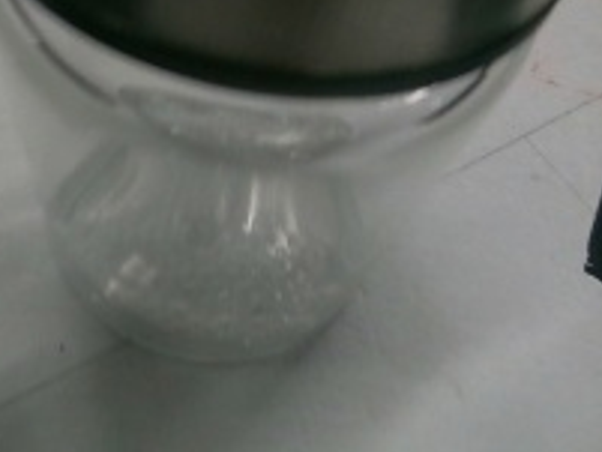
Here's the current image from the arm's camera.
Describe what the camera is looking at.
A clear glass object with a narrow waist and a wide, rounded base stands on a pale surface with thin lines on it. Its top is covered by a dark, shiny, metallic-looking part. A small piece of something dark shows at the right edge, and the picture is rather blurry.
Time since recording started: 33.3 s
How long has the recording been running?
33.3 s
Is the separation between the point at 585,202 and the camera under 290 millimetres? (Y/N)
Y
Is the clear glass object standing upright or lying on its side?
Standing upright
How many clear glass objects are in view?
One
